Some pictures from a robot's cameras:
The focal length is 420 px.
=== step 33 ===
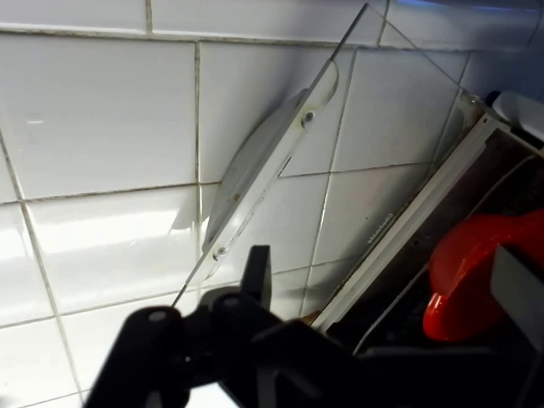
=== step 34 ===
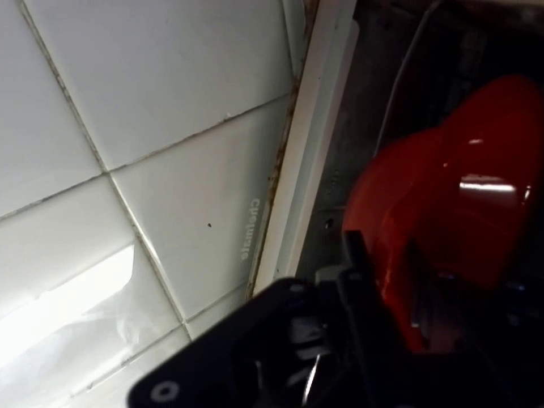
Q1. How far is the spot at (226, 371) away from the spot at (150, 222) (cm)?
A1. Looks like 14.5 cm.

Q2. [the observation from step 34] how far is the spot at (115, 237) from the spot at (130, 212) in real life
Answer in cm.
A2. approx 1.4 cm

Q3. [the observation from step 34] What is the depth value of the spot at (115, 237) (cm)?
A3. The spot at (115, 237) sits about 21.4 cm away.

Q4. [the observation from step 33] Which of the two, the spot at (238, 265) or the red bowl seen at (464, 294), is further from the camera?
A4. I think the spot at (238, 265).

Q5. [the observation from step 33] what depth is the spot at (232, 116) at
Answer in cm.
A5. Somewhere near 29.3 cm.

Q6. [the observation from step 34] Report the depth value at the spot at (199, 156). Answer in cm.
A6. About 22.2 cm from the camera.

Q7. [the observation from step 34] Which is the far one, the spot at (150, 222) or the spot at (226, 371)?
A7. It would be the spot at (150, 222).

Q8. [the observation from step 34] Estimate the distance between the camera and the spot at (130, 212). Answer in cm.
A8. It's about 21.4 cm away.

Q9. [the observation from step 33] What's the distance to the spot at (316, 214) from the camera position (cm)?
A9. About 37.7 cm.

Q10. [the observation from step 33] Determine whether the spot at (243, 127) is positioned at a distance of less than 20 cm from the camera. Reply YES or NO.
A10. NO

